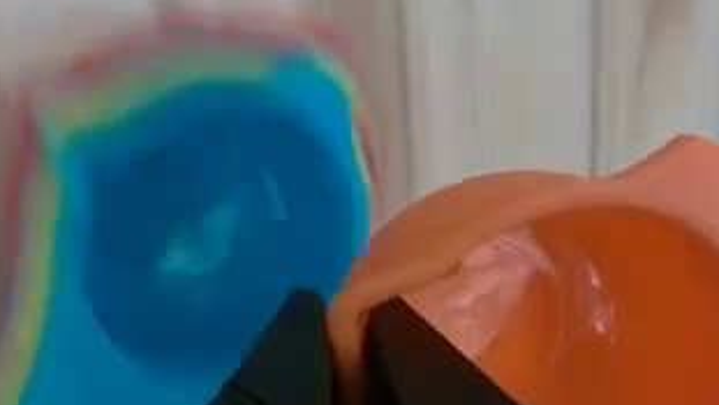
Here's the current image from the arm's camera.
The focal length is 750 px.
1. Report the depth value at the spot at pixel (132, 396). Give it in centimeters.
Approximately 15.3cm.
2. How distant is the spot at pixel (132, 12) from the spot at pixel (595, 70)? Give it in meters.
It comes to 0.175m.
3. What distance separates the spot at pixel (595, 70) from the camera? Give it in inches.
The depth is 11.5in.
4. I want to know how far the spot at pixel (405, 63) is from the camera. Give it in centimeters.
24.9cm.
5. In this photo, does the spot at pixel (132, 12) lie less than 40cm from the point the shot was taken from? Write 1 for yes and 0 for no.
1
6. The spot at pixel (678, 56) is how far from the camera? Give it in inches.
That's 12.3in.
